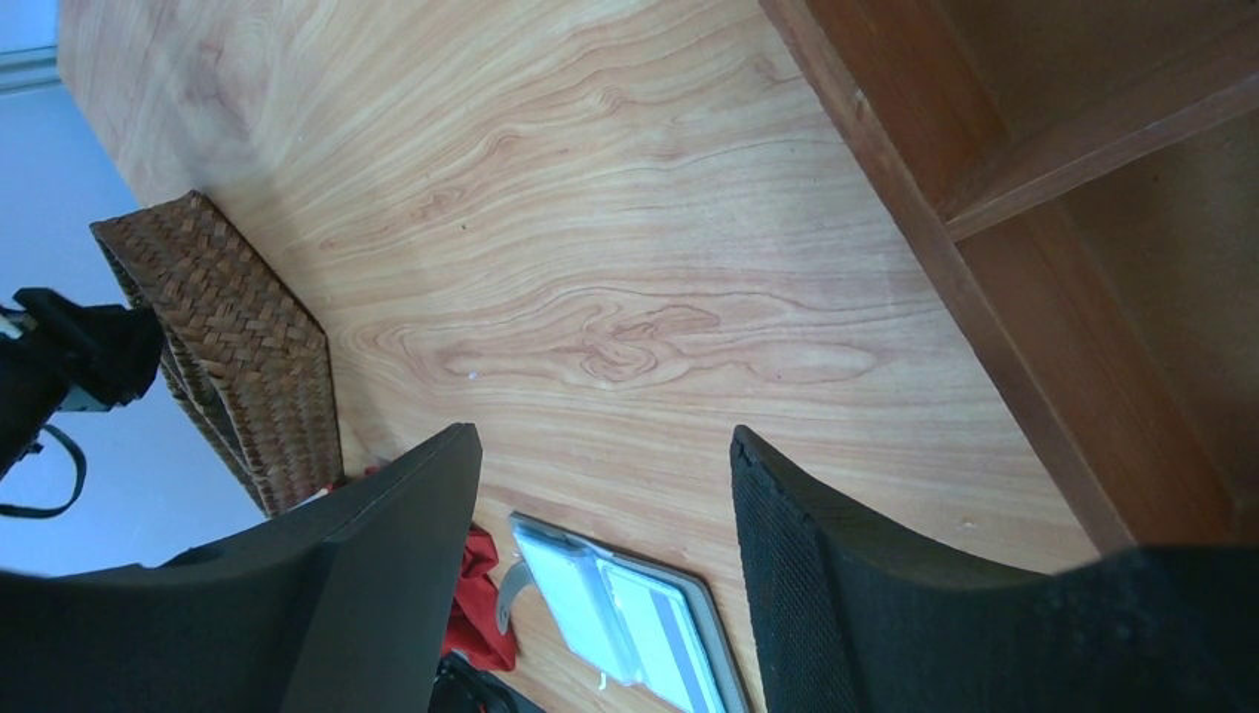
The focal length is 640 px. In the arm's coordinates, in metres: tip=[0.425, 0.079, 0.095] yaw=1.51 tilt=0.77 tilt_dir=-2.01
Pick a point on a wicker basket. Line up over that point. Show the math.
Wicker basket: pixel (247, 370)
Where the gripper would land: (764, 318)
Gap right in the image ≈ -0.385 m
Gap up in the image ≈ -0.179 m
Image right, in the arm's axes = (cos(yaw), sin(yaw)) = (cos(1.51), sin(1.51)) = (0.061, 0.998)
Image up, in the arm's axes = (-sin(yaw), cos(yaw)) = (-0.998, 0.061)
Move = gap right · image right + gap up · image up = -0.385 · (0.061, 0.998) + (-0.179) · (-0.998, 0.061) = (0.155, -0.395) m
New position = tip + move = (0.425, 0.079) + (0.155, -0.395) = (0.580, -0.316) m
Distance to move = √(0.155² + (-0.395)²) = 0.424 m
Lined up before the move (within 0.02 m)? 0.424 ≥ 0.02, so no
